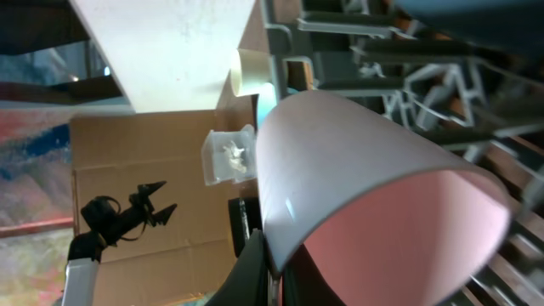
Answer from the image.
The vector from the surface at (415, 269) to the surface at (64, 267) has a length of 131.6cm.
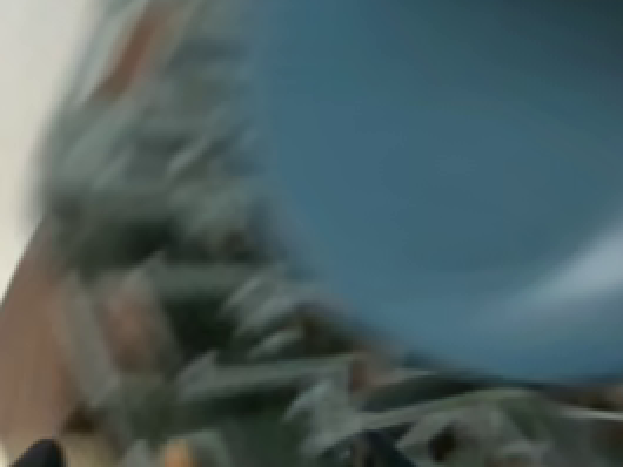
The vector from the surface at (203, 421) to the surface at (215, 374) has a length of 2.6cm.
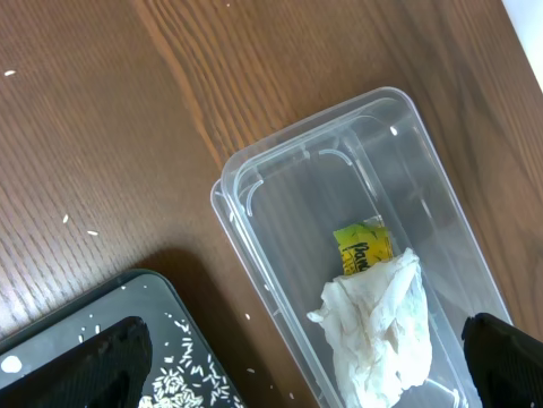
The vector from the surface at (160, 273) to the surface at (386, 313) has a length of 18.6cm.
